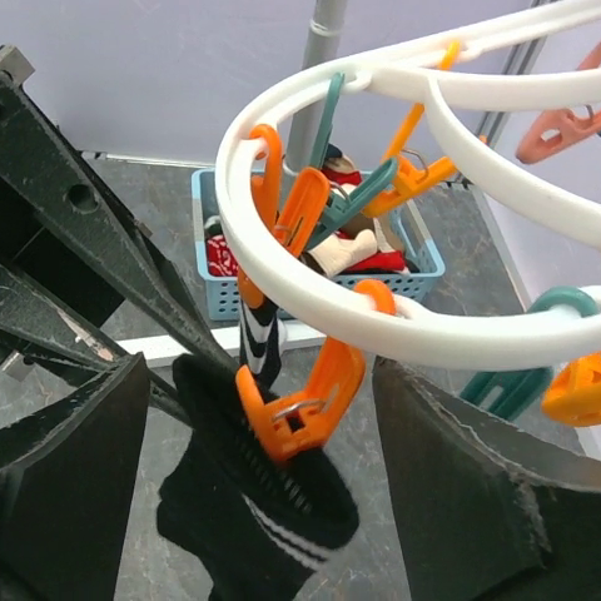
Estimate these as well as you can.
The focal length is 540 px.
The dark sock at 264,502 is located 0.047 meters from the end effector's fingertips.
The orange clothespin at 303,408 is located 0.018 meters from the end effector's fingertips.
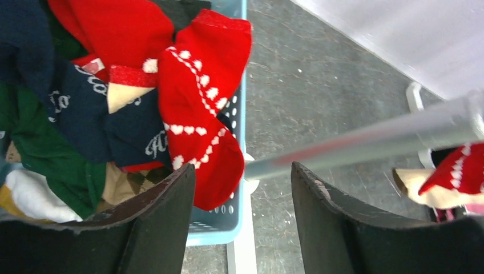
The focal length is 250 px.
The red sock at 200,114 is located 0.091 meters from the end effector's fingertips.
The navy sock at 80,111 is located 0.147 meters from the end effector's fingertips.
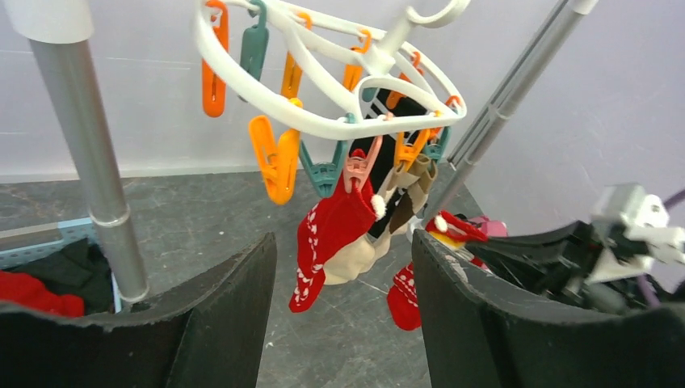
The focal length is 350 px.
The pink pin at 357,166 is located 0.150 meters from the end effector's fingertips.
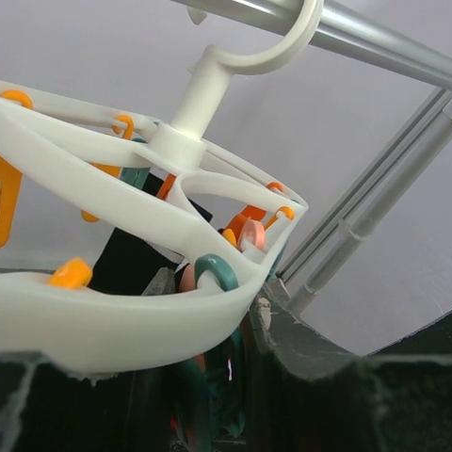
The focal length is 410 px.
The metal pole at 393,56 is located 0.168 meters from the end effector's fingertips.
